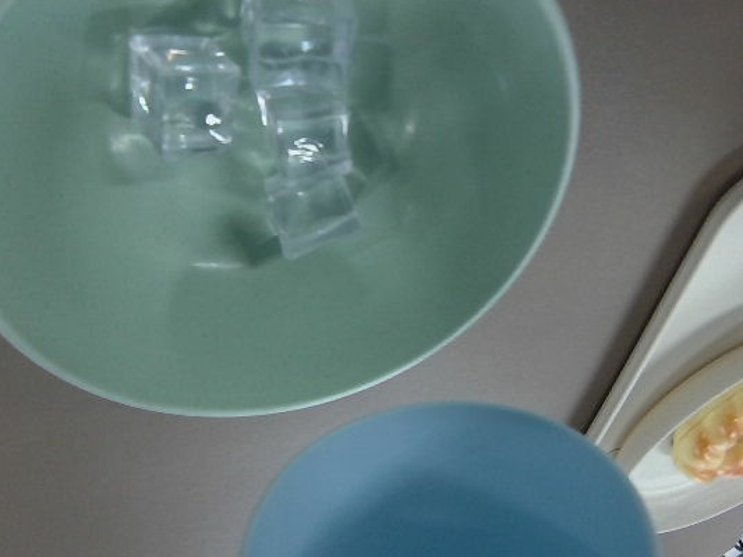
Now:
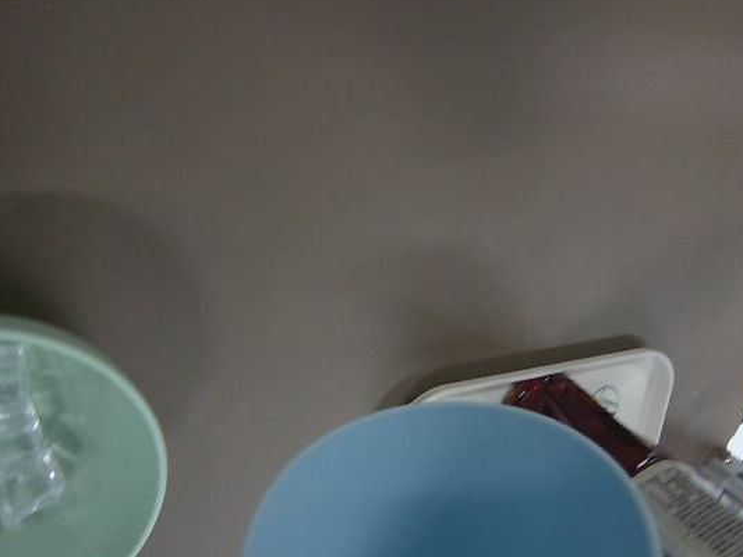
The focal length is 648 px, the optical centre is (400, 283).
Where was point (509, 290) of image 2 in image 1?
out of view
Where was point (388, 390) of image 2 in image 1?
[686, 206]
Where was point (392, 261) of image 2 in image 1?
out of view
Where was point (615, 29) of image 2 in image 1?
out of view
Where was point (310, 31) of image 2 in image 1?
out of view
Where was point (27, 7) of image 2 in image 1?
out of view
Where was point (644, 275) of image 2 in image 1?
out of view
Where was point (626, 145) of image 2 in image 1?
out of view
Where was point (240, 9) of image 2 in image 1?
out of view
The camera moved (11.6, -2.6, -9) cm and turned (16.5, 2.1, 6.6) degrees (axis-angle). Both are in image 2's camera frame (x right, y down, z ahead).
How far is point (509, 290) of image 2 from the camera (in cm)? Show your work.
Same point in image 1: out of view, so can't triangulate
Depth ≈ 37.2 cm
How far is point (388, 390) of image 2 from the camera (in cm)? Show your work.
Same point in image 1: (686, 206)
Lens distortion: small
Without the rotation = (686, 206) rotated by (-16.5, -2.1, -6.6) degrees = (658, 363)
Disparity in x = 658 - 388 = 270 px
Pixels from centre = 658 - 400 = 258 px
Depth = (focal length · move right - pixels from centre · move ahead) / disparity = (648 · 11.6 - 258 · (-9)) / 270 = (7516.8 - (-2322)) / 270 = 9838.8 / 270 = 36.4 cm
